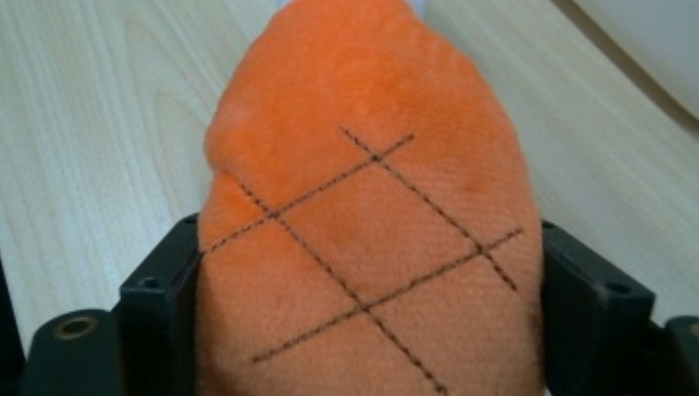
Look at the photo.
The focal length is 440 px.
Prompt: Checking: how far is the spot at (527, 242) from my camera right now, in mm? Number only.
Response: 76

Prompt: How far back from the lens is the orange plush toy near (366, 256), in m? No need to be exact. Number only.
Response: 0.07

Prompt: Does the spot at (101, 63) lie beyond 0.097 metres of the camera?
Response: Yes

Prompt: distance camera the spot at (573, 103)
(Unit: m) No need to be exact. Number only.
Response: 0.15

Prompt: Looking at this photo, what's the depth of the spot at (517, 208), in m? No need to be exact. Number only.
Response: 0.08

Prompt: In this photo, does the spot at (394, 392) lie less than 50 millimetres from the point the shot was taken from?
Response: No

